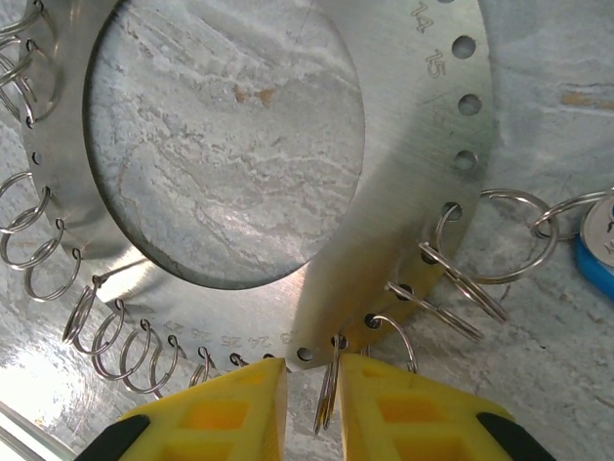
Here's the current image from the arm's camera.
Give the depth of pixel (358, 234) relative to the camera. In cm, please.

Approximately 9.6 centimetres.

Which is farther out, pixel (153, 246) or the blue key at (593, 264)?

Pixel (153, 246), I'd say.

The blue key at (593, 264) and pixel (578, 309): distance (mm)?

Just about 11 millimetres.

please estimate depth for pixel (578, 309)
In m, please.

It's about 0.083 metres away.

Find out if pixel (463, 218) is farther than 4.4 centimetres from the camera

yes

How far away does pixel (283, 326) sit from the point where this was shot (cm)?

Looks like 11.1 centimetres.

